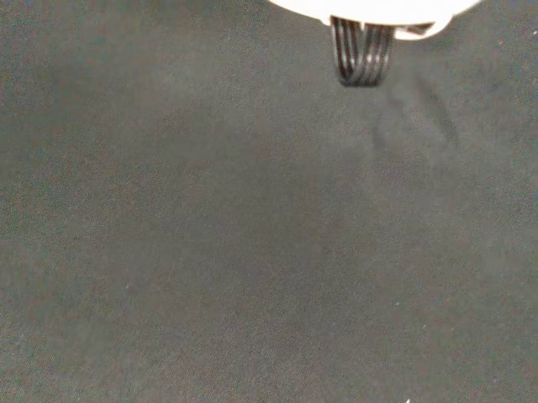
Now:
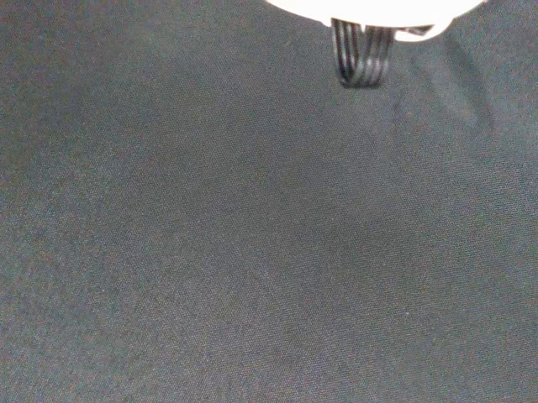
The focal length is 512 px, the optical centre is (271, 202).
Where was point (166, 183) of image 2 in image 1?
[183, 195]
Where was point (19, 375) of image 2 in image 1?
[53, 365]
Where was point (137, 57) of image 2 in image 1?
[159, 96]
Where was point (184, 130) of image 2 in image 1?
[198, 152]
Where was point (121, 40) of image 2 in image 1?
[147, 84]
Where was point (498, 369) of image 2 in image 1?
[485, 354]
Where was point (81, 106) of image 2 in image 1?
[114, 135]
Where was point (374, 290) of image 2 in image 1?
[367, 284]
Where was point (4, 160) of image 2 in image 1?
[48, 180]
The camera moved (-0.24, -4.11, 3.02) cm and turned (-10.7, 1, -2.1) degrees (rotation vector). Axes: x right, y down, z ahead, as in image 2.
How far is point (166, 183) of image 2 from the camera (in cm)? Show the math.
Match in image 1: (183, 195)
Lens distortion: small
Without the rotation = (183, 195) rotated by (10.7, -1, 2.1) degrees = (174, 94)
Disparity in y = 94 - 183 = -89 px
Pixels from centre = 94 - 202 = -108 px
Depth = (focal length * move down - pixels from centre * move ahead) / disparity = (512 * (-4.11) - (-108) * 3.02) / (-89) = (-2104.32 - (-326.16)) / (-89) = -1778.16 / (-89) = 20.0 cm
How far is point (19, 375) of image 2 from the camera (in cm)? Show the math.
Match in image 1: (53, 365)
Lens distortion: small
Without the rotation = (53, 365) rotated by (10.7, -1, 2.1) degrees = (47, 257)
Disparity in y = 257 - 375 = -118 px
Pixels from centre = 257 - 202 = 55 px
Depth = (focal length * move down - pixels from centre * move ahead) / disparity = (512 * (-4.11) - 55 * 3.02) / (-118) = (-2104.32 - 166.1) / (-118) = -2270.42 / (-118) = 19.2 cm
